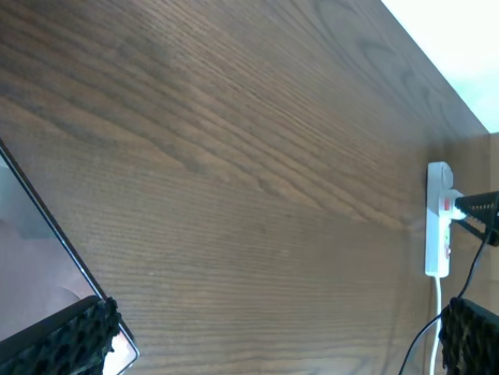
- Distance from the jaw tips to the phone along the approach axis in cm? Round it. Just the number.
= 8
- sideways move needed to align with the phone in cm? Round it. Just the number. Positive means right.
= -15
